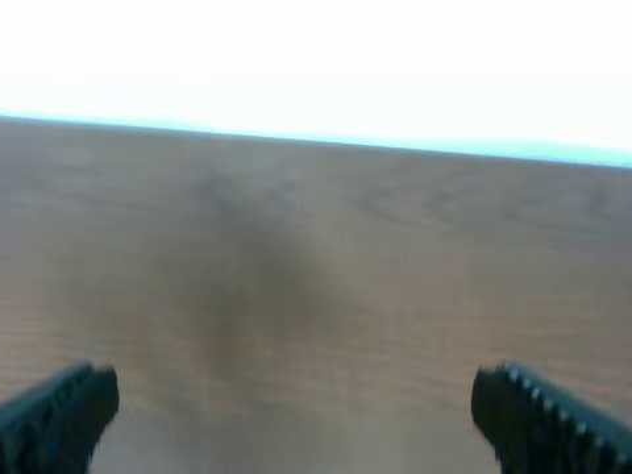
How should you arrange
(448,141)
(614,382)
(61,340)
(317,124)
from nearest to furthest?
1. (61,340)
2. (614,382)
3. (317,124)
4. (448,141)

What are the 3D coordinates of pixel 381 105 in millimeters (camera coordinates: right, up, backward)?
(83, 169, -555)

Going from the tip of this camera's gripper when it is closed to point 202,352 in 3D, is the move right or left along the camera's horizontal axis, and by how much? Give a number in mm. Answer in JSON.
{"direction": "left", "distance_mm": 103}

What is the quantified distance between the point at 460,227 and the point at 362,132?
0.596 feet

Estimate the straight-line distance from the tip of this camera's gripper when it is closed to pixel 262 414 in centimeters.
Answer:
31.3

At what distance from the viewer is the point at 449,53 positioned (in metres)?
0.500

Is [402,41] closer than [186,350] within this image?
No

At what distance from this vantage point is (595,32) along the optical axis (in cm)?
49.1

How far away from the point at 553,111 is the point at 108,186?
577 millimetres

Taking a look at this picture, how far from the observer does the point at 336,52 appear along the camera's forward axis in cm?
48.9

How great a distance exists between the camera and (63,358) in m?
0.373

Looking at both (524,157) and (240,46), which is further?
(524,157)

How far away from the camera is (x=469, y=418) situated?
41.1cm

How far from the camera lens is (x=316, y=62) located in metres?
0.498

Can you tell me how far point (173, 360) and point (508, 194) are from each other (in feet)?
1.566

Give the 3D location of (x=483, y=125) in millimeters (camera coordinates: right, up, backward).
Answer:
(229, 153, -595)

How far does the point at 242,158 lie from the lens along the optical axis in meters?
0.545

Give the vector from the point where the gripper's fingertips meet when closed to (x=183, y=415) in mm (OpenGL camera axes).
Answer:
(-110, -122, -271)

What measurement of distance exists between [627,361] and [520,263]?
0.147m

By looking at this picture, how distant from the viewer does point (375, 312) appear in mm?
456

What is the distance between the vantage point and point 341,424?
38.7cm

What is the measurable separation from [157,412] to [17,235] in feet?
0.795

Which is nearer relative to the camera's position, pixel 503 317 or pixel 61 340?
pixel 61 340

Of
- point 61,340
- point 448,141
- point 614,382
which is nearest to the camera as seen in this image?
point 61,340

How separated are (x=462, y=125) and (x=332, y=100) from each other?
0.187 meters

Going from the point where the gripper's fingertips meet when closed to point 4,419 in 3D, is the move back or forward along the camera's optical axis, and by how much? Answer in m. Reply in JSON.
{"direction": "back", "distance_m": 0.030}

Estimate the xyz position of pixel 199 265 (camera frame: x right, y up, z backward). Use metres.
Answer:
(-0.124, -0.030, -0.449)
